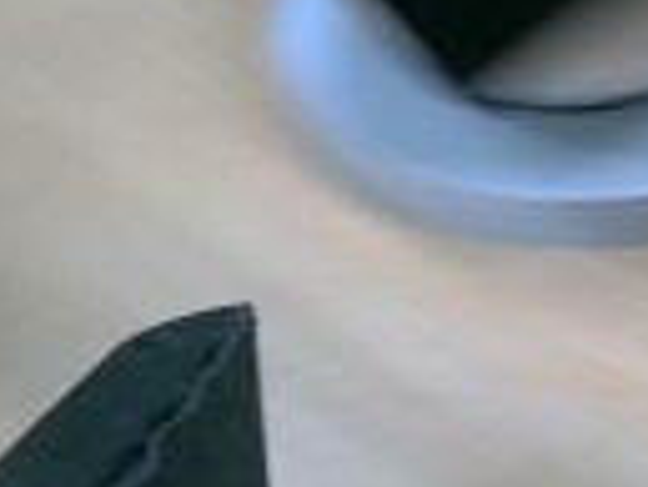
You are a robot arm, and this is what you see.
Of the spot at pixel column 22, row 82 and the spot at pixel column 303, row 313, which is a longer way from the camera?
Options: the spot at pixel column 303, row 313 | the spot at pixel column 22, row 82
the spot at pixel column 22, row 82
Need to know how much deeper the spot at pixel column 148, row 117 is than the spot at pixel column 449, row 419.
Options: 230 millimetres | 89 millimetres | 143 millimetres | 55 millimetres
89 millimetres
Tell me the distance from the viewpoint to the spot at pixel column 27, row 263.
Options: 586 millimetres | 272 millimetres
272 millimetres
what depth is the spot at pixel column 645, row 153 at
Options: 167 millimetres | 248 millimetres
248 millimetres
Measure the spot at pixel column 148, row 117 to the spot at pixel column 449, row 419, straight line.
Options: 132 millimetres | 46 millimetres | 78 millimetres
132 millimetres
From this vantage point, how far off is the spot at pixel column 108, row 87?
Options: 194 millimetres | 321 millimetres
321 millimetres
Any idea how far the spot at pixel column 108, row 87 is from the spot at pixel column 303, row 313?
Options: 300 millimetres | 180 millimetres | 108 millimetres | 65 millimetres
108 millimetres
